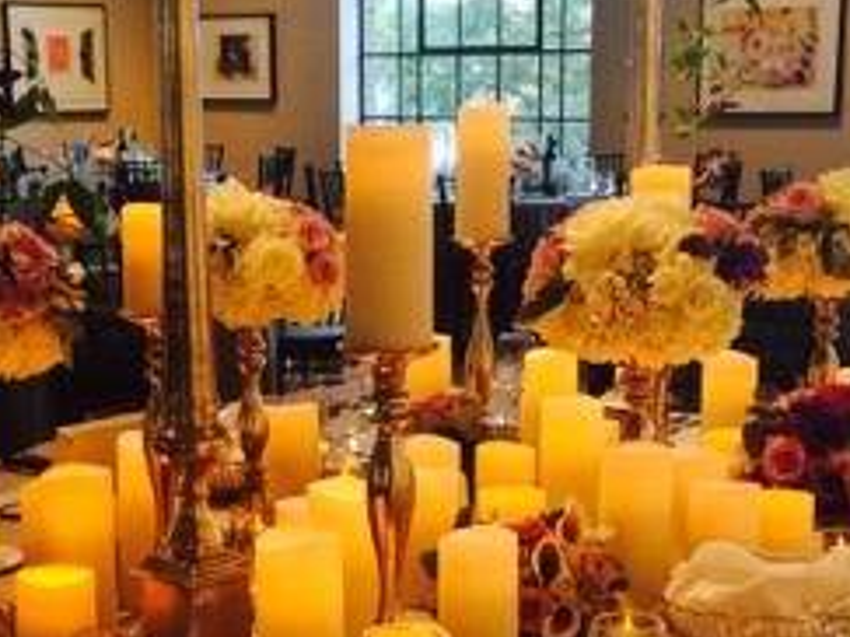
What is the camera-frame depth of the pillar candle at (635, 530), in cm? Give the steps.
Edges: (635, 440), (644, 597)
Physical size across the line of sight: about 20.0 cm
Apparent size = sqrt((644 - 635)^2 + (597 - 440)^2) = 157 px
Focal length: about 1660 px
Depth = focal length * physical size / apparent size = 1660 * 20.0 / 157 = 211.5 cm
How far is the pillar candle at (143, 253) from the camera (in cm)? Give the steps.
Edges: (139, 202), (143, 319)
Physical size across the line of sight: about 14.4 cm
Apparent size = sqrt((143 - 139)^2 + (319 - 202)^2) = 117 px
Depth = focal length * physical size / apparent size = 1660 * 14.4 / 117 = 204.3 cm
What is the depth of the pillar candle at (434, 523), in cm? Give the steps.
Edges: (441, 467), (427, 608)
Physical size across the line of sight: about 17.9 cm
Apparent size = sqrt((441 - 427)^2 + (608 - 467)^2) = 142 px
Depth = focal length * physical size / apparent size = 1660 * 17.9 / 142 = 209.3 cm
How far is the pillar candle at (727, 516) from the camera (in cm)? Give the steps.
Edges: (685, 513), (760, 513)
Physical size across the line of sight: about 9.2 cm
Apparent size = 760 - 685 = 75 px
Depth = focal length * physical size / apparent size = 1660 * 9.2 / 75 = 203.6 cm
